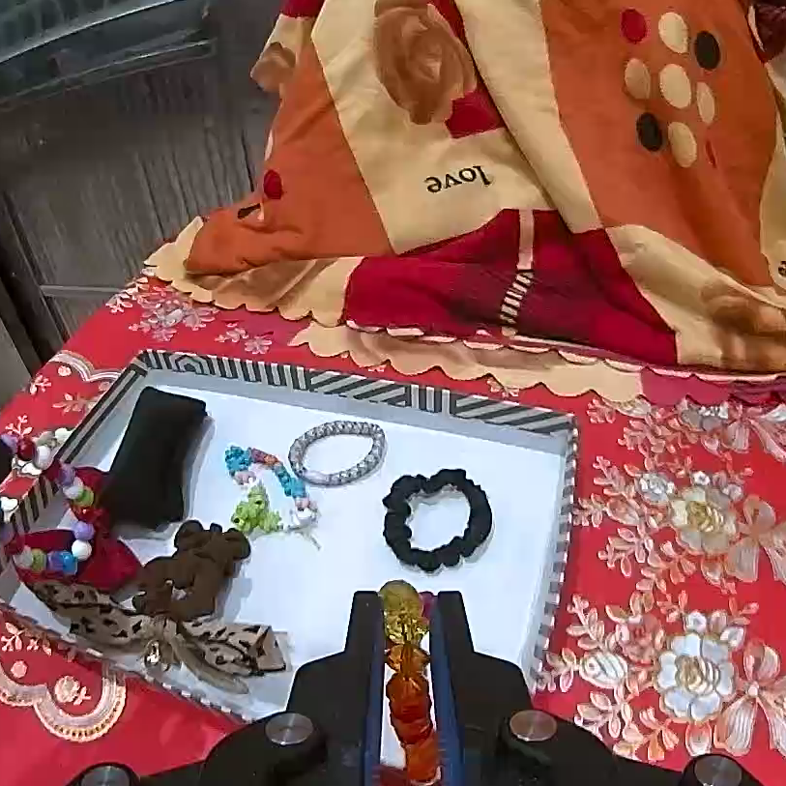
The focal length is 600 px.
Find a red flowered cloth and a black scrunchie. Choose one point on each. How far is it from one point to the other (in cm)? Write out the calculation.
Red flowered cloth: at (739, 604), depth ≈ 29.9 cm
Black scrunchie: at (412, 487), depth ≈ 35.8 cm
Difference across the image ≈ 20.2 cm
Depth difference = 35.8 - 29.9 = 5.9 cm
Distance = √(difference across the image² + depth difference²) = √(20.2² + 5.9²) = 21.0 cm
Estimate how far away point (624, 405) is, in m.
0.413
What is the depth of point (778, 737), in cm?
24.3
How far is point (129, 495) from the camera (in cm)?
34.3
